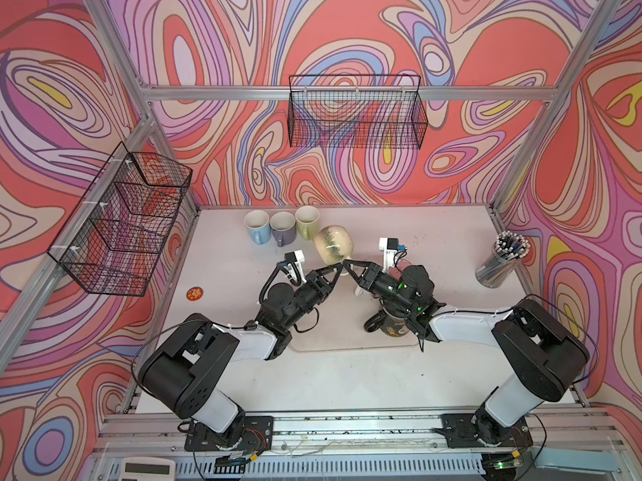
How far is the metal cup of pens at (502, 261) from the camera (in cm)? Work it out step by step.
Real size ≈ 19.3 cm
Edges: (486, 287), (518, 235)
Size in the image = √((518 − 486)² + (287 − 235)²) = 61 px
Focal length ≈ 320 px
Distance = focal length × real size ÷ size in the image = 320 × 19.3 ÷ 61 = 101.2 cm
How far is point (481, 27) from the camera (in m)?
0.814
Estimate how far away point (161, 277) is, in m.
1.045
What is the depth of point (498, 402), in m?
0.613
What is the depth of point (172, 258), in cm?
111.7
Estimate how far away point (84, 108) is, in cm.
72.3
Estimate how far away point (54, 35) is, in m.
0.653
